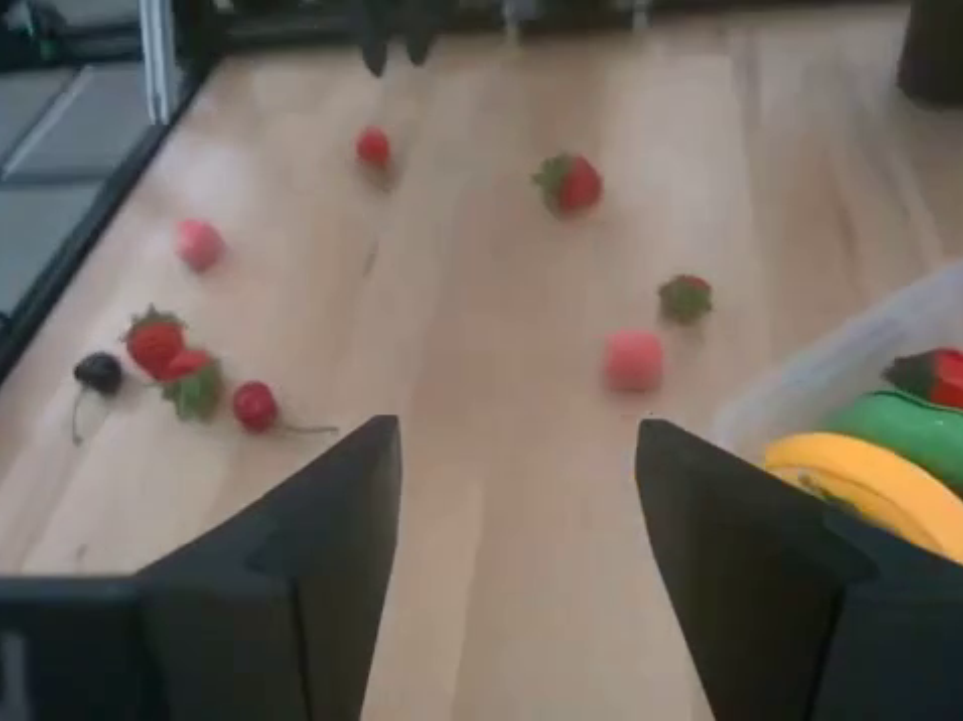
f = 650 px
Which of the strawberry located at (569,180) or the red pepper located at (949,377) would come nearer the other if slid rightward in the camera's view?
(A) the strawberry (B) the red pepper
(A) the strawberry

If you slide a sheet of paper up over the printed photo from its bottom edge, which of the red pepper located at (949,377) or the strawberry located at (569,180) gets hidden first?
(A) the strawberry (B) the red pepper
(B) the red pepper

If the robot kept only the left half of the image, would the red pepper located at (949,377) still be visible?
(A) yes (B) no
(B) no

Pulled directly away from the camera, would the strawberry located at (569,180) lead the way ahead of the red pepper located at (949,377)?
(A) yes (B) no
(A) yes

Panning which way, left or right, would be a mistake if you want the banana located at (851,472) centred in the shot?
(A) left (B) right
(A) left

If the gripper needs to reach the banana located at (851,472), does it go left or right from the camera's viewpoint?
(A) right (B) left
(A) right

